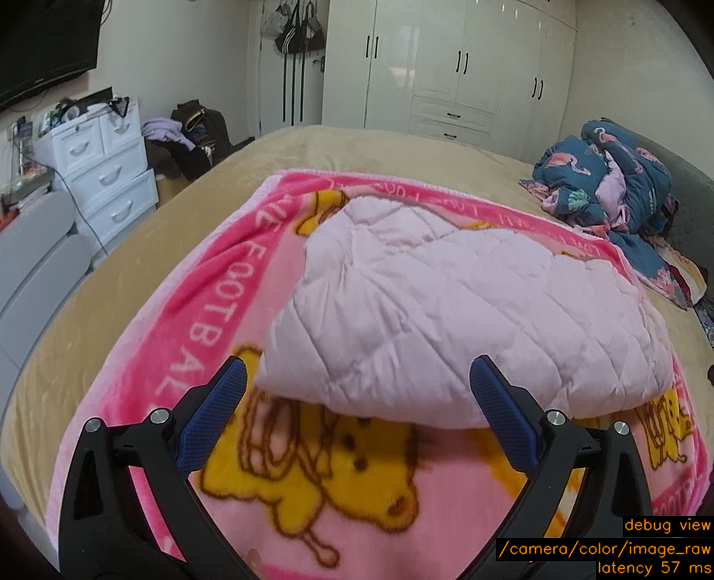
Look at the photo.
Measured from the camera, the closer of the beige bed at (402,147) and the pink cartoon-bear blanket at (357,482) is the pink cartoon-bear blanket.
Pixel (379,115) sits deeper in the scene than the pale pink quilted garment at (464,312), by 197.1 cm.
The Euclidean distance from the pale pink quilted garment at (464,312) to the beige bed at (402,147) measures 113.9 cm.
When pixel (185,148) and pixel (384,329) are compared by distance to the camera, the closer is pixel (384,329).
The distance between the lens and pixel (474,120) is 211.1 cm.
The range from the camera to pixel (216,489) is 16.6 cm.
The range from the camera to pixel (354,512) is 17.1 cm.
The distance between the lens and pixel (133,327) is 27.1 cm.
